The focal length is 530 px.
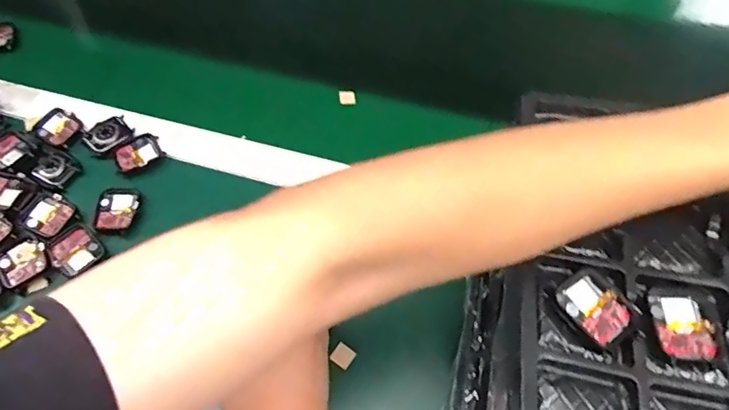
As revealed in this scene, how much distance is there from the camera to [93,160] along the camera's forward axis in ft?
1.629

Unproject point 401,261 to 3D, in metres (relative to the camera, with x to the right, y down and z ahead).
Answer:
(0.016, 0.025, 0.234)

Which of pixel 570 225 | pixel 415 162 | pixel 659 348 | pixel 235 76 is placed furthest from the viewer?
pixel 235 76

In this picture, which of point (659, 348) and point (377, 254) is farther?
point (659, 348)

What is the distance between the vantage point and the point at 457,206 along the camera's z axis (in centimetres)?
23.1

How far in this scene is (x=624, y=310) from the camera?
32.4cm

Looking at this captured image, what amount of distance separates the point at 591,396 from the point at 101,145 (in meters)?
0.463

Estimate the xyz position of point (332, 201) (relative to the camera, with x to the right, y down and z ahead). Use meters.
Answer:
(-0.014, -0.002, 0.229)

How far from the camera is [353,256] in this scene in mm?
222

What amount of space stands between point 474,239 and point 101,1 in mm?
1076

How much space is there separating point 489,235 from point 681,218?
0.647 feet

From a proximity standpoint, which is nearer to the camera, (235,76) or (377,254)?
(377,254)

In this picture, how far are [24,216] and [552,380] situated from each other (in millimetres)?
444

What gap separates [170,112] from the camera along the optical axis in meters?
0.639

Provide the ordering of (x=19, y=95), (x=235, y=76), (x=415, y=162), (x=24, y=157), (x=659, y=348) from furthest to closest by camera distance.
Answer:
(x=235, y=76)
(x=19, y=95)
(x=24, y=157)
(x=659, y=348)
(x=415, y=162)

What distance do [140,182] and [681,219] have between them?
1.448 ft

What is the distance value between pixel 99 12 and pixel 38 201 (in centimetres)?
78.2

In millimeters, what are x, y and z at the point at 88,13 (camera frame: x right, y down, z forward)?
(-579, -401, 1067)

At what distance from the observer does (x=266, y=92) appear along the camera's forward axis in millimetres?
675

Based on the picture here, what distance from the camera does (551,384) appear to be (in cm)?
30.1

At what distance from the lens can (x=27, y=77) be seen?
61.6 cm

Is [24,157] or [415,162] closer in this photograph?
[415,162]

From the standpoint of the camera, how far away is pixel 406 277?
0.810ft
